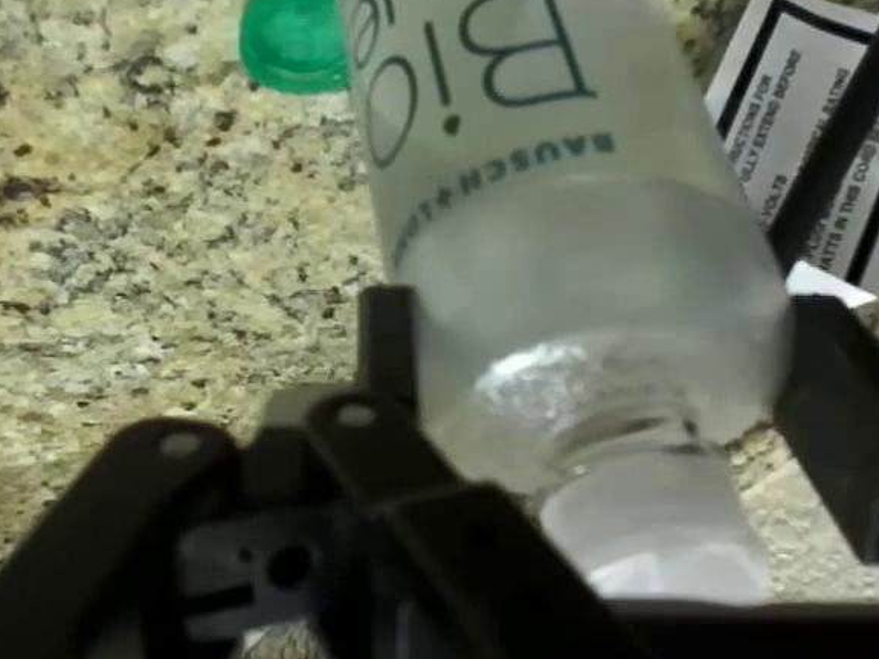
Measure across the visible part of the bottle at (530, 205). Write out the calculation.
Actual size ≈ 5.4 cm
Opposite edges: (379, 242), (726, 158)
Apparent size = sqrt((726 - 379)^2 + (242 - 158)^2) = 357 px
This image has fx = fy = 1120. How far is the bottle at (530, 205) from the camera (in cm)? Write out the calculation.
Depth = focal length * actual size / apparent size = 1120 * 5.4 / 357 = 16.9 cm
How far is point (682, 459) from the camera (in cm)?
14.4
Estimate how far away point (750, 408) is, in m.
0.156
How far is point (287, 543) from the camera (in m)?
0.114
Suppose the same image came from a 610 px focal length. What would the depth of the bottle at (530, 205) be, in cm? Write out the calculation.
Depth = focal length * actual size / apparent size = 610 * 5.4 / 357 = 9.2 cm
